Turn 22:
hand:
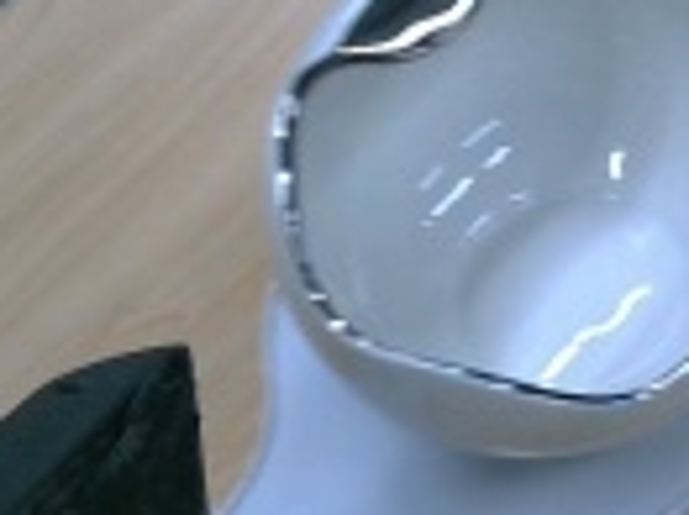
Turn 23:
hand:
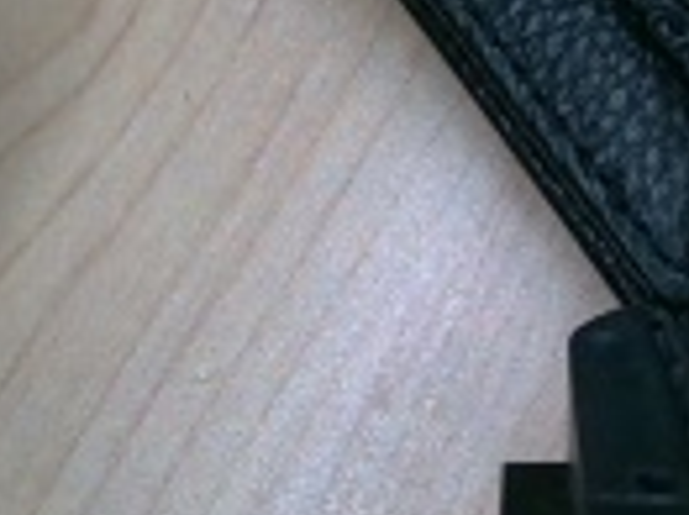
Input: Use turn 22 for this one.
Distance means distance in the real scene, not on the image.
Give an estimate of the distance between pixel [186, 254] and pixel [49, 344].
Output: ~0.05 m
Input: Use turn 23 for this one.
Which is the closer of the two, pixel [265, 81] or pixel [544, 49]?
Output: pixel [544, 49]
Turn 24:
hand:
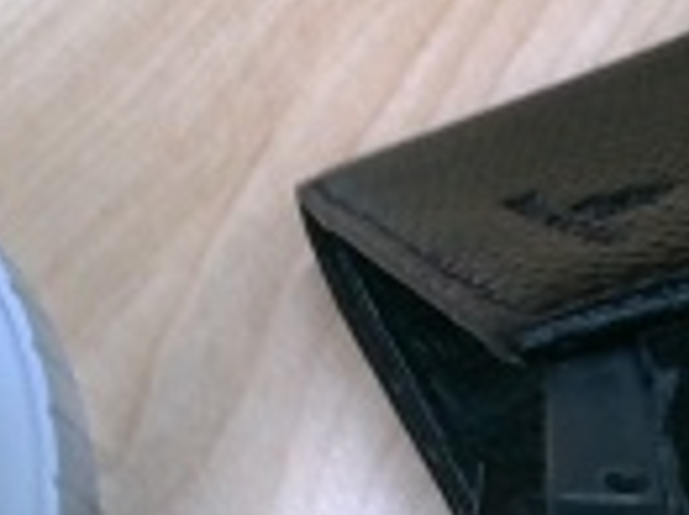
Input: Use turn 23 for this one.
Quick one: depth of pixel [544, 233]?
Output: ~0.12 m
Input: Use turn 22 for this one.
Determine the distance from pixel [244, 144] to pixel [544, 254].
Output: ~0.13 m
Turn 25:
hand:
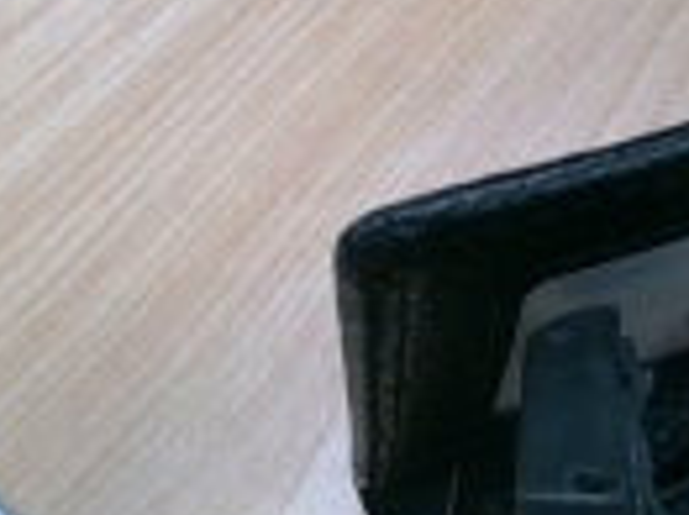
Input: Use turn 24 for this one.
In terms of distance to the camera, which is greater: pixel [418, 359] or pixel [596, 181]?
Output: pixel [418, 359]
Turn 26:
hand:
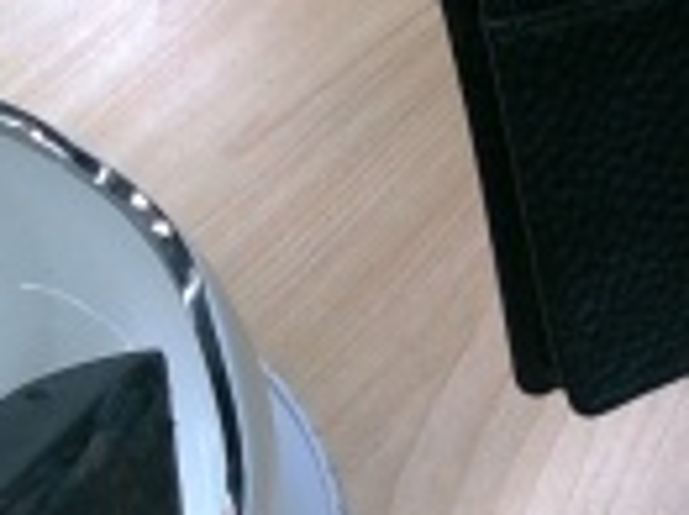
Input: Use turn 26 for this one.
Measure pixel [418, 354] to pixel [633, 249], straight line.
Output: ~0.13 m
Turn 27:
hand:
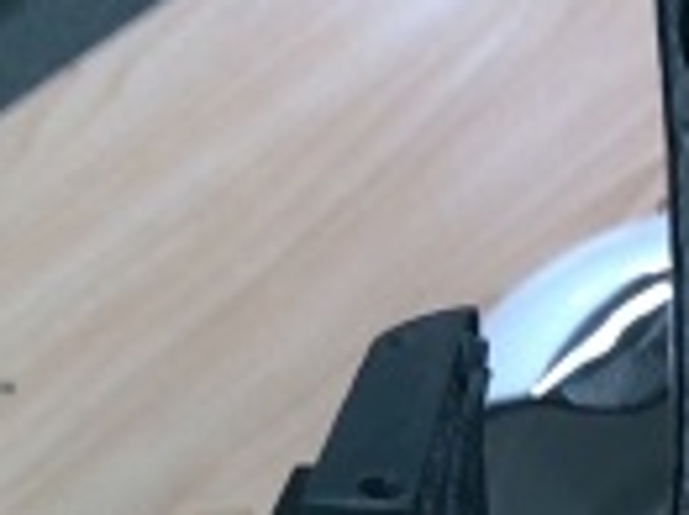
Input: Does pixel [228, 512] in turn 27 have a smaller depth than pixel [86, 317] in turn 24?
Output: no
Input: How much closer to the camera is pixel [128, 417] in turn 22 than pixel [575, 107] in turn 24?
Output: 0.08 m
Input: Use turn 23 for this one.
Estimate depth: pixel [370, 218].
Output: ~0.12 m
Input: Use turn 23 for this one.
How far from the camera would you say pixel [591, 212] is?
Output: ~0.11 m
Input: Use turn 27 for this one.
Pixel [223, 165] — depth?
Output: ~0.40 m
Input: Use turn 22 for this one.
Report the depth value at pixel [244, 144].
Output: ~0.43 m
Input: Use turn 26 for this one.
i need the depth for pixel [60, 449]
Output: ~0.08 m
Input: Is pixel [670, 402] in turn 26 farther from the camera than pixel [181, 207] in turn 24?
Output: yes
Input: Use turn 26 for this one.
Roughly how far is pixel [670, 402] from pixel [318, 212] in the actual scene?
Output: ~0.11 m
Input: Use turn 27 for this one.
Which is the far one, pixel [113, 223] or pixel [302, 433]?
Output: pixel [113, 223]
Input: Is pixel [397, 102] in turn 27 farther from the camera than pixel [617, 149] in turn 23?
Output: yes
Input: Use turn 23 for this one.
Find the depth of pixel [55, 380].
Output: ~0.12 m
